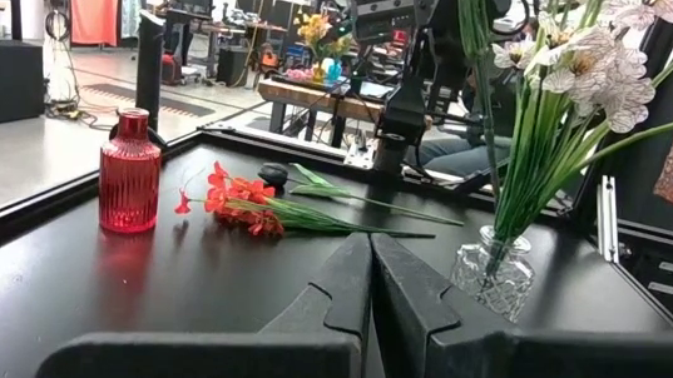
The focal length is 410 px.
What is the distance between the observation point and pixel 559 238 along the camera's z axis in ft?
2.207

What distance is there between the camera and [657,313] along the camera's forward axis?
49.8 cm

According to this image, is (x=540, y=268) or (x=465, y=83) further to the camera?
(x=540, y=268)

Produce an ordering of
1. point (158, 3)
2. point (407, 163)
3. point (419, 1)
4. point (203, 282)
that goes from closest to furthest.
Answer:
point (419, 1)
point (203, 282)
point (407, 163)
point (158, 3)

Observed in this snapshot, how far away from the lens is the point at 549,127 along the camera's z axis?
0.269 m

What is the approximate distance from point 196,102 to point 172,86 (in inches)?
27.81

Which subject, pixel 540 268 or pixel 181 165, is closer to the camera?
pixel 540 268

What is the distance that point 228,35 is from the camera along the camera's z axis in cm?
507.7

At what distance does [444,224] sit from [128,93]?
15.487ft

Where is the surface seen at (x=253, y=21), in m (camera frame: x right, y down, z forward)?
(-1.003, -2.028, 4.871)

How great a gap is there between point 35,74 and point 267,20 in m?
2.575

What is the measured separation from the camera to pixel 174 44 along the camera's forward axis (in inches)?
199.66

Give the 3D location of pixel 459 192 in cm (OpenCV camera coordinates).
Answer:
(23.1, 0.6, 76.4)

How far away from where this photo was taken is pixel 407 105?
0.687m

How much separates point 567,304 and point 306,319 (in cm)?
51.5

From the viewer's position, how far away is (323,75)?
6.633 feet

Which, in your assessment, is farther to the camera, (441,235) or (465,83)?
(441,235)

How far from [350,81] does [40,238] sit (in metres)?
1.721

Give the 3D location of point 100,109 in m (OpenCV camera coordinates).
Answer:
(-2.218, -0.750, 3.777)

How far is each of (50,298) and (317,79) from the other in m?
1.789

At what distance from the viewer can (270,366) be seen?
3.4 cm

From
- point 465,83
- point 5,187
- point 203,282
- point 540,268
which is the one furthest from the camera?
point 5,187

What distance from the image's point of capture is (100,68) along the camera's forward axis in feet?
16.971
